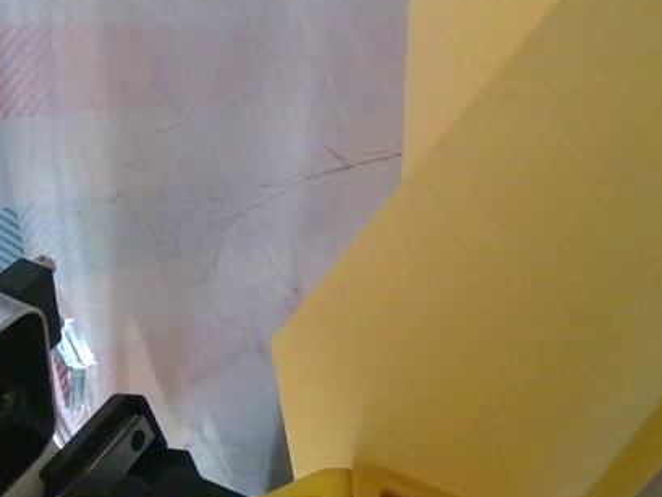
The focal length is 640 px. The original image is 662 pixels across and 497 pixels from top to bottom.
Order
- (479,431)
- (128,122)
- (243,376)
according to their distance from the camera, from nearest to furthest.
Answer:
(479,431), (243,376), (128,122)

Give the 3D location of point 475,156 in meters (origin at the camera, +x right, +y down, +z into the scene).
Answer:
(0.021, -0.013, 0.093)

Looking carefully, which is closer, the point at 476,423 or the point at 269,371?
the point at 476,423

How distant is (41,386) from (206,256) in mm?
71

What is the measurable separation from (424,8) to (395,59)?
0.01m

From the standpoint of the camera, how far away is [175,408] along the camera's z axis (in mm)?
260

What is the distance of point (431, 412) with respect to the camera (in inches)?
4.21

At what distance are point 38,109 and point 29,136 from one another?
0.188ft

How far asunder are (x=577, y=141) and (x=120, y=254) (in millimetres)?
243

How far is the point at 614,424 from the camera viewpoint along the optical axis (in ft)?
0.27

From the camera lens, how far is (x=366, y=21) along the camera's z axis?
0.11 m

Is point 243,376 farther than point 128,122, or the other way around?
point 128,122

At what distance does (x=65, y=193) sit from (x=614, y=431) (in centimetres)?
34.5

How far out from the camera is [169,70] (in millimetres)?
193

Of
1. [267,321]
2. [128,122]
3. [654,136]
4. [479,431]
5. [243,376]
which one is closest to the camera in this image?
[654,136]

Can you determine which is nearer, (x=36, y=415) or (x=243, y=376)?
(x=36, y=415)

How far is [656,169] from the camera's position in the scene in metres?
0.07

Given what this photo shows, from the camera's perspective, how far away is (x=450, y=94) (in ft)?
0.31

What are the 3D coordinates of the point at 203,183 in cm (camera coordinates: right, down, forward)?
(-3.7, -1.9, 18.8)

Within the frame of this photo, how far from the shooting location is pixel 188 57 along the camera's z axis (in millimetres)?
179

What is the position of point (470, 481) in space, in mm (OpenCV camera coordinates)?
(22, 37, 100)

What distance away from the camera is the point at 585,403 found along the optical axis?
0.09 m
